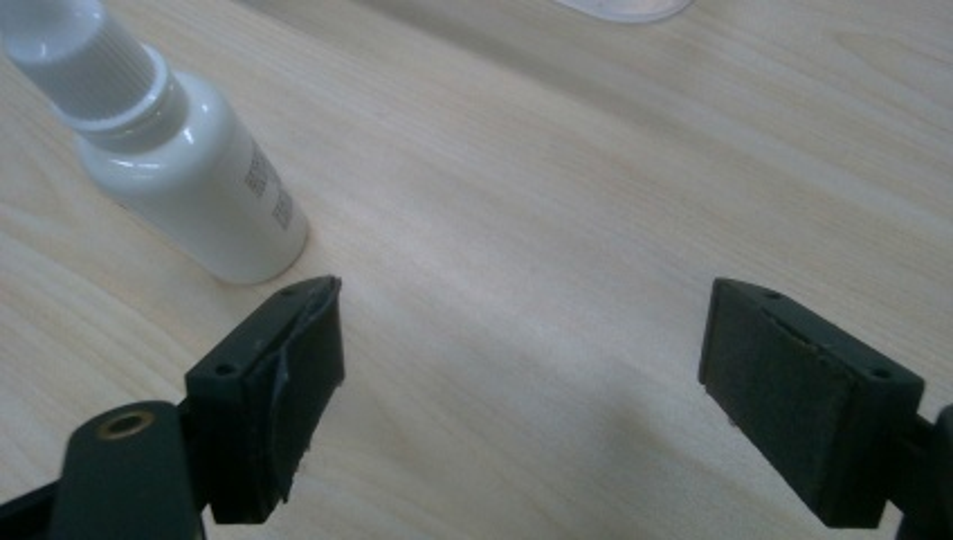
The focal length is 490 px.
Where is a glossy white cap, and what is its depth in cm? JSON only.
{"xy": [100, 75], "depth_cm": 7.6}
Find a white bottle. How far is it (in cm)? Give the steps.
Position in the image: (174, 158)
Edges: (102, 190), (189, 75)
Apparent size = sqrt((189 - 102)**2 + (190 - 75)**2) = 144 px
True size ~ 2.7 cm
Depth = focal length * true size / apparent size = 490 * 2.7 / 144 = 9.2 cm
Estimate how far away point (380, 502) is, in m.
0.12
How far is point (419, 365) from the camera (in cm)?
12.7
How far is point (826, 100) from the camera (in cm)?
15.3
